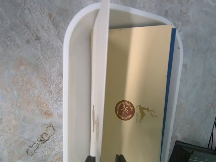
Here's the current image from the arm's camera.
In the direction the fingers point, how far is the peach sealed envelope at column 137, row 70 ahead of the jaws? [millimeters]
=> 77 millimeters
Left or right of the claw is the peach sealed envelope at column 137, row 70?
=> right
